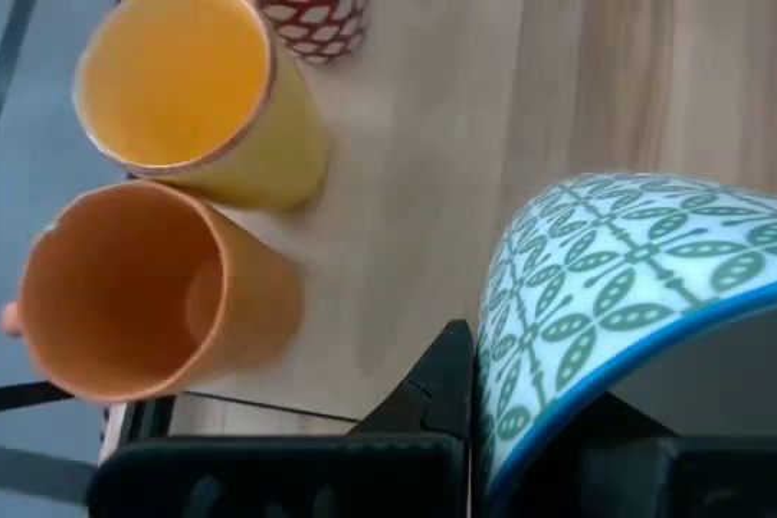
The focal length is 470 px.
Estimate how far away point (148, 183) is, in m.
0.183
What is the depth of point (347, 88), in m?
0.290
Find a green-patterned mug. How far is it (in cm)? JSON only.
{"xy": [649, 264], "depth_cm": 6.6}
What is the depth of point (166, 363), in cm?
22.7
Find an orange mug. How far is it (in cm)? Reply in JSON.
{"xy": [157, 308], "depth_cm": 24.2}
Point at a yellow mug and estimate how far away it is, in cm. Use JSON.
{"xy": [194, 108], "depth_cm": 23.5}
